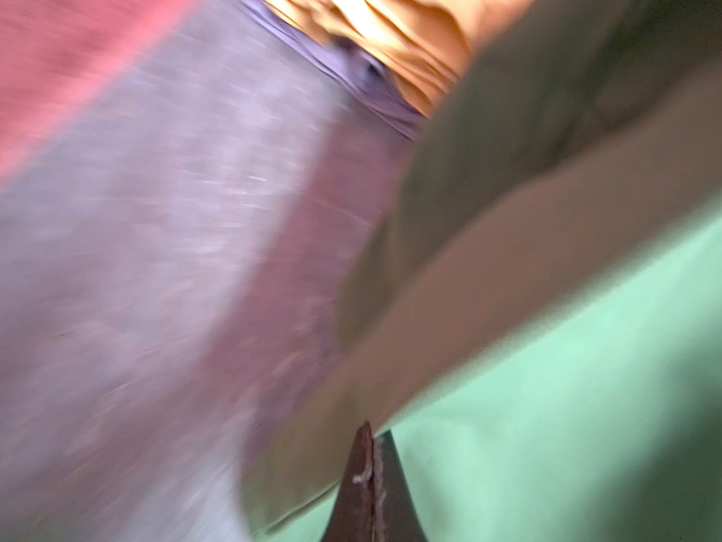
Measured from the camera, the lavender-grey cloth skirt near (364, 89) is 25.3 centimeters away.
Of the surface at (279, 418) and the surface at (77, 148), the one nearer the lens is the surface at (279, 418).
The surface at (345, 506) has a depth from the camera of 6.6 centimeters.
The photo places the surface at (32, 220) at a depth of 22.4 centimeters.
The scene depth at the surface at (76, 455) is 18.1 centimeters.
